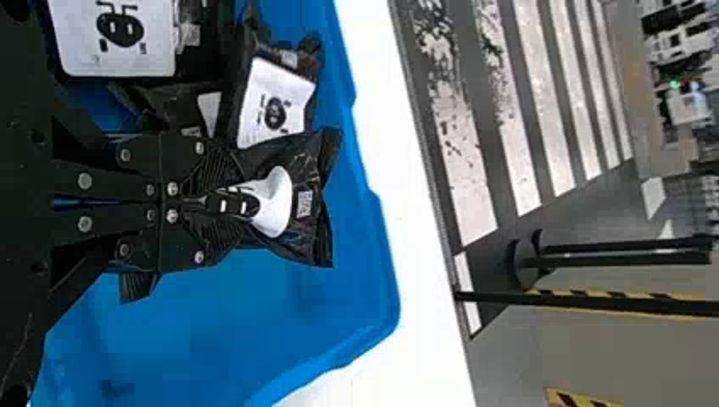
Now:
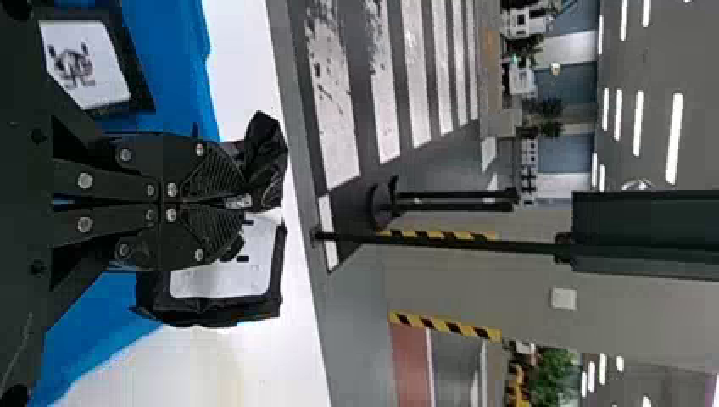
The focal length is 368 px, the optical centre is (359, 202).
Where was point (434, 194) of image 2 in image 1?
[590, 246]
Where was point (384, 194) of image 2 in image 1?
[527, 249]
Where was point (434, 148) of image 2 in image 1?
[581, 195]
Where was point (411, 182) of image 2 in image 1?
[558, 234]
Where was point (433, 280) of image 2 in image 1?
[602, 352]
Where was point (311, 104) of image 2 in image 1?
[439, 161]
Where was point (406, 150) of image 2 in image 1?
[547, 199]
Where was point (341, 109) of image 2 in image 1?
[471, 163]
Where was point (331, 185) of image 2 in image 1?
[466, 242]
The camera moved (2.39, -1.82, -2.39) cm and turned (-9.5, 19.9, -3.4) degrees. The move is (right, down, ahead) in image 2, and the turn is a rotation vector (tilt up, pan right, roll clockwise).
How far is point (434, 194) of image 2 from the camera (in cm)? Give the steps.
Same point in image 1: (590, 246)
Lens distortion: small
Without the rotation = (590, 246) rotated by (9.5, -19.9, 3.4) degrees = (437, 191)
Disparity in x = 437 − 434 = 3 px, too small to triangulate
Depth ≈ 270.0 cm
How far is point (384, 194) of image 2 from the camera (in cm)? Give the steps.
Same point in image 1: (527, 249)
Lens distortion: small
Without the rotation = (527, 249) rotated by (9.5, -19.9, 3.4) degrees = (387, 191)
Disparity in x = 387 − 384 = 3 px, too small to triangulate
Depth ≈ 266.5 cm
